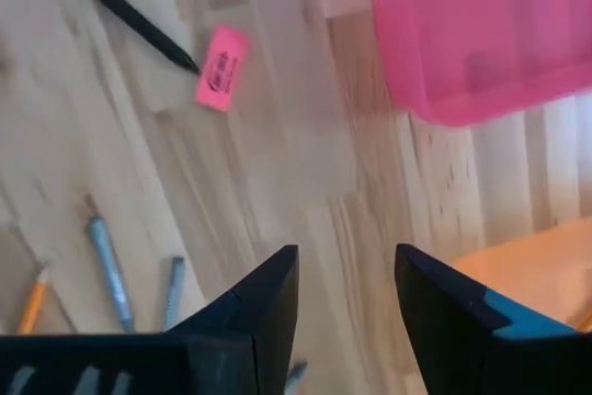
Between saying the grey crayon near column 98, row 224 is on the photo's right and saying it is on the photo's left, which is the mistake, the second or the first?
The first.
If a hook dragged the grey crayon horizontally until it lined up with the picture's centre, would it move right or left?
Right.
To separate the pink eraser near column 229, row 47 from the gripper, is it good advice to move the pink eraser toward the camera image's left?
Yes.
